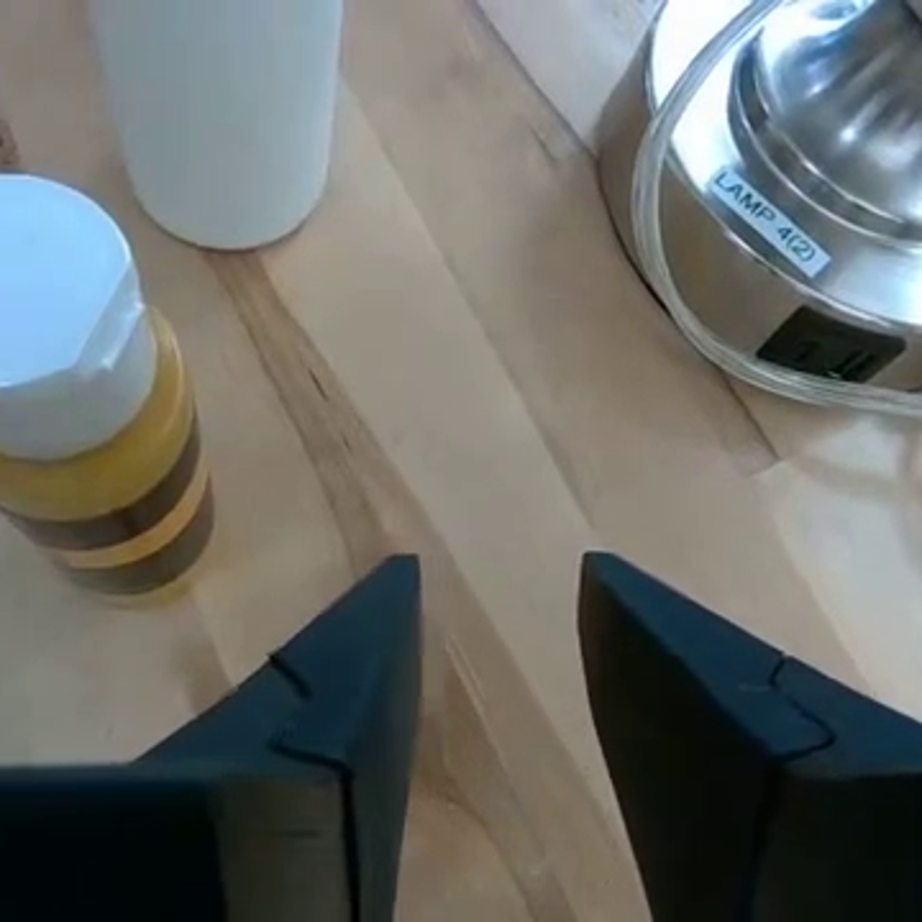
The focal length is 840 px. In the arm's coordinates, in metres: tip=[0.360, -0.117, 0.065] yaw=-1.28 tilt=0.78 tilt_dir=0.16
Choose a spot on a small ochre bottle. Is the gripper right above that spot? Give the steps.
Small ochre bottle: pixel (14, 321)
Spot straight below the gripper: (440, 683)
Gap right in the picture ≈ -0.059 m
Gap up in the picture ≈ 0.020 m
Picture right, in the arm's axes = (cos(yaw), sin(yaw)) = (cos(-1.28), sin(-1.28)) = (0.287, -0.958)
Picture up, in the arm's axes = (-sin(yaw), cos(yaw)) = (0.958, 0.287)
Move = gap right × picture right + gap up × picture up = -0.059 × (0.287, -0.958) + 0.020 × (0.958, 0.287) = (0.002, 0.062) m
Goal = tip + move = (0.360, -0.117) + (0.002, 0.062) = (0.362, -0.055) m
Distance to move = √(0.002² + 0.062²) = 0.062 m
Lined up (within 0.02 m)? 0.062 ≥ 0.02, so no
